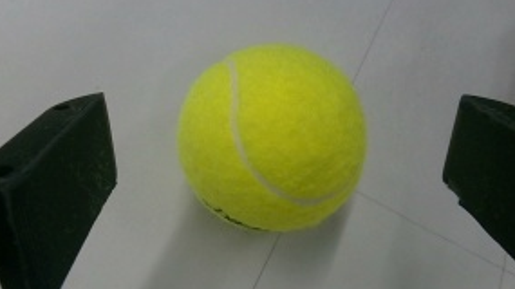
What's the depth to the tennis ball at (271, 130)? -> 11.0cm
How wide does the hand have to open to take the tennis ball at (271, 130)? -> 5.9cm
